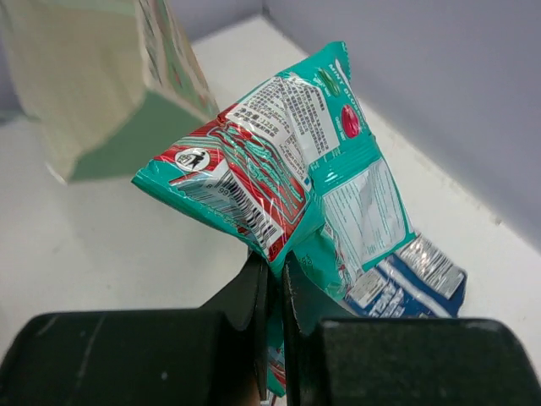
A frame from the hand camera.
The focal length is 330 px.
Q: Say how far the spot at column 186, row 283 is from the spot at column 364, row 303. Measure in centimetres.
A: I get 24.4 cm.
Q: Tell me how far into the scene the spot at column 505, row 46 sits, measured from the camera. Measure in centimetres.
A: 45.8 cm from the camera.
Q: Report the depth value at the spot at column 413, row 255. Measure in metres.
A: Roughly 0.465 m from the viewpoint.
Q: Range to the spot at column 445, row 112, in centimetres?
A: Roughly 58.1 cm from the viewpoint.
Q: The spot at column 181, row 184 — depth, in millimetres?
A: Estimated at 106 mm.
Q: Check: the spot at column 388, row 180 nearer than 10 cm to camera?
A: no
